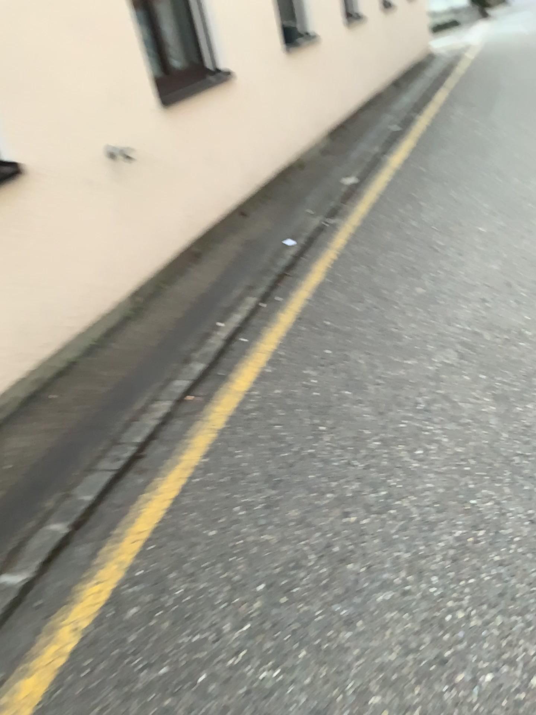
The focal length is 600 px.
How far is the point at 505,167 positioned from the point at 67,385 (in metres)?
3.84

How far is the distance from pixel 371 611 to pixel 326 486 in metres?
0.51

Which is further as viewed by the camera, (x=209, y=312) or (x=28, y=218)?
(x=209, y=312)

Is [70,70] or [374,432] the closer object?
[374,432]

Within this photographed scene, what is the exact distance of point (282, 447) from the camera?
221 cm

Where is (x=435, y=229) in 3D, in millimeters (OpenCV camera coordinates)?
(1099, -785, 3887)

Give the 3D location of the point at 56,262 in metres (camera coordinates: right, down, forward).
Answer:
(-1.04, -0.43, 2.95)

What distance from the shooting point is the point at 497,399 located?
2148mm

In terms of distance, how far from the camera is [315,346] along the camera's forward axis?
9.37 feet

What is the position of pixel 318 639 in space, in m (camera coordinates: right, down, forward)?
(0.13, 0.71, 1.47)

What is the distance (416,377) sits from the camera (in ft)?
7.91

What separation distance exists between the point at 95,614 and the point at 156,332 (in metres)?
1.81

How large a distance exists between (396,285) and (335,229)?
1235 mm

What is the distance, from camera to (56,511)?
211cm

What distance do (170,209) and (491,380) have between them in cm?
245

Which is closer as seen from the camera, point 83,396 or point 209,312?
point 83,396

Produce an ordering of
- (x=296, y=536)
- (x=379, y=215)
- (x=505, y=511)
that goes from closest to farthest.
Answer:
(x=505, y=511), (x=296, y=536), (x=379, y=215)

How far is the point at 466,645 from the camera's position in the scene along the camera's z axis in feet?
4.46

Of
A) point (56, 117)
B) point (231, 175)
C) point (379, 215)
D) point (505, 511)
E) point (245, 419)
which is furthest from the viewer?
point (231, 175)

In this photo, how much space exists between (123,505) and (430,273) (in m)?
2.06

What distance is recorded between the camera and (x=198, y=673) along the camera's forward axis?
4.79 ft

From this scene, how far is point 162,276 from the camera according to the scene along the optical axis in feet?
13.0

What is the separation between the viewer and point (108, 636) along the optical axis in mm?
1626
